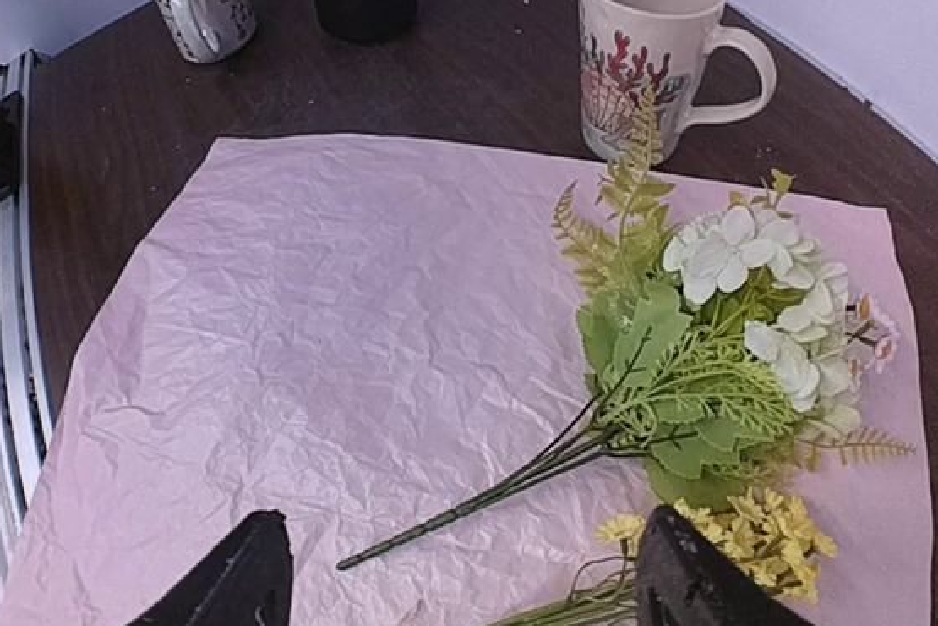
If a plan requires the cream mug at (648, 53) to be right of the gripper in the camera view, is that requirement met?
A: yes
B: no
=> A
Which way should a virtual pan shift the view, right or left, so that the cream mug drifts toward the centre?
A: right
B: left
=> A
